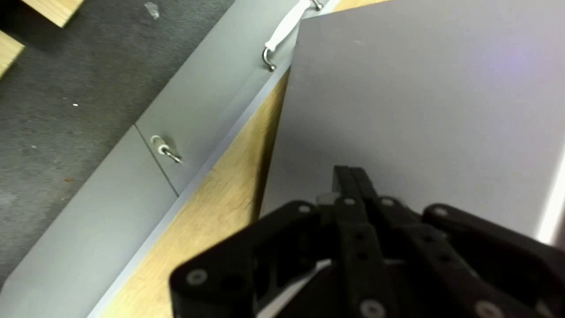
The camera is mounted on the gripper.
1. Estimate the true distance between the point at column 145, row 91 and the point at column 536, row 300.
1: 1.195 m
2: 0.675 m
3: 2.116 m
1
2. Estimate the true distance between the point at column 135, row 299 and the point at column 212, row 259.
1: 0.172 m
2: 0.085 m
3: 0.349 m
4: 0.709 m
3
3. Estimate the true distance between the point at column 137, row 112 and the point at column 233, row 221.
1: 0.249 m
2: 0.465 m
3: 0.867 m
3
